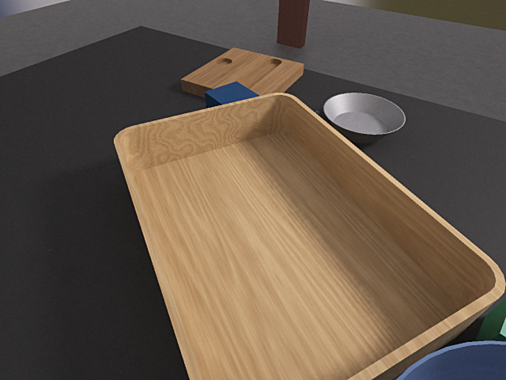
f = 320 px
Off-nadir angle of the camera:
46°
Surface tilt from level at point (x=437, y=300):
0°
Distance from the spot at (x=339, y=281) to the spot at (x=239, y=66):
14.9 inches
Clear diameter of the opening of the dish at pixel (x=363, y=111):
3.7 inches
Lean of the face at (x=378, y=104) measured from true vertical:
36°
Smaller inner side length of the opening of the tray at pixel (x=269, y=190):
7.3 inches
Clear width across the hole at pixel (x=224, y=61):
1.0 inches
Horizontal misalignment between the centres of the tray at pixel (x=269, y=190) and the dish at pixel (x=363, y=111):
8.3 inches
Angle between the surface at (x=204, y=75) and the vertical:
90°
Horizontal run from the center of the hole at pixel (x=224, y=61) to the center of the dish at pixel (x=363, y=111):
9.7 inches
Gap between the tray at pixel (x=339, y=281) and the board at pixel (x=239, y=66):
2.0 inches
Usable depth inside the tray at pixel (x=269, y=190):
2.0 inches
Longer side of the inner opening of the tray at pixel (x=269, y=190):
10.4 inches
